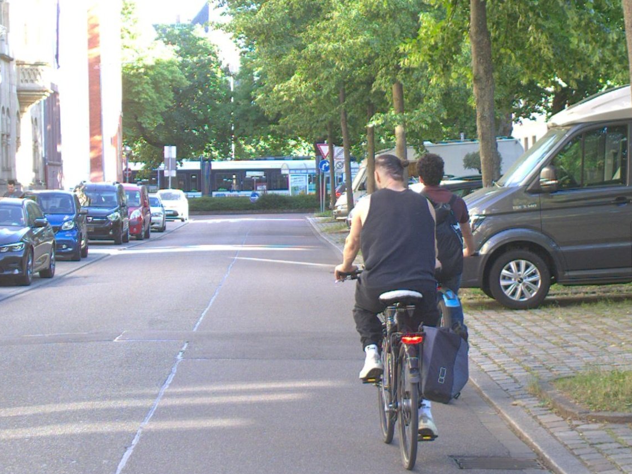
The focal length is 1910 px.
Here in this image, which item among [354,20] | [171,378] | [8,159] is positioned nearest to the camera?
[171,378]

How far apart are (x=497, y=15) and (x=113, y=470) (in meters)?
15.9

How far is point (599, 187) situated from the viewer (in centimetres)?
2218

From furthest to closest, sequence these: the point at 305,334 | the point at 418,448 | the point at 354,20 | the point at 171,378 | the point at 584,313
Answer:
the point at 354,20 → the point at 584,313 → the point at 305,334 → the point at 171,378 → the point at 418,448

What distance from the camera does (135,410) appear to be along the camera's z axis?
13203 mm

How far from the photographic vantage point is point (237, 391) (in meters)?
14.4

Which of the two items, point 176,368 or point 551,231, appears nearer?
point 176,368

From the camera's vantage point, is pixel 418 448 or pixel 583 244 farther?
pixel 583 244

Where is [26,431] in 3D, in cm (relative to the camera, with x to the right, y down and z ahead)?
(-186, 124, 1228)

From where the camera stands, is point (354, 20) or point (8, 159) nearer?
point (354, 20)

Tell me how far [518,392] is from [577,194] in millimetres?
8047

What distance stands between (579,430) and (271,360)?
5.26 metres

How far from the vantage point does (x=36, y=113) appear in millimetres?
58823

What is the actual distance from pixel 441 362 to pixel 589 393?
3205 mm

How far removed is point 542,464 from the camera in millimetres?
11114

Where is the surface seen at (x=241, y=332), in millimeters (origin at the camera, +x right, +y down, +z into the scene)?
(-767, 977, 19692)

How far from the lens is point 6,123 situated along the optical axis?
5076cm

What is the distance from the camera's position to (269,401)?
14033 mm

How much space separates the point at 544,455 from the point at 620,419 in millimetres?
954

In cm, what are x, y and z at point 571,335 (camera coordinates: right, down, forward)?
(246, 95, 1844)

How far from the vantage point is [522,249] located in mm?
22462

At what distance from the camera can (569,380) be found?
1458 cm

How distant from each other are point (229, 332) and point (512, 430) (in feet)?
24.6
